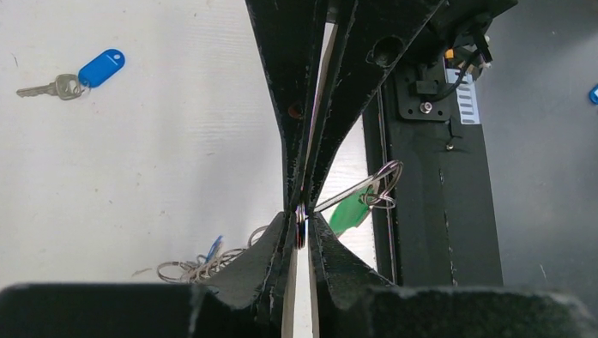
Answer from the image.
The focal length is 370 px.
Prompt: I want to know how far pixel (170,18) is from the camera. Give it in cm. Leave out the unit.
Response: 39.9

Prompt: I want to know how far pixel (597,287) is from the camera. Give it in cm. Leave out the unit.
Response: 45.5

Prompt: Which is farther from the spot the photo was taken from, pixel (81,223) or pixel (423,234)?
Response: pixel (423,234)

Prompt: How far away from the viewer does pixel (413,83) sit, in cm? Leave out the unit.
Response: 44.0

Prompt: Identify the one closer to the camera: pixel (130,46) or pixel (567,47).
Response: pixel (130,46)

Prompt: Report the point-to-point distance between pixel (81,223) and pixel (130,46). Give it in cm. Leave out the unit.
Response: 18.2

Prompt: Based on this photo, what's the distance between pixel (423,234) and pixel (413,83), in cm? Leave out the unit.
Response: 17.7

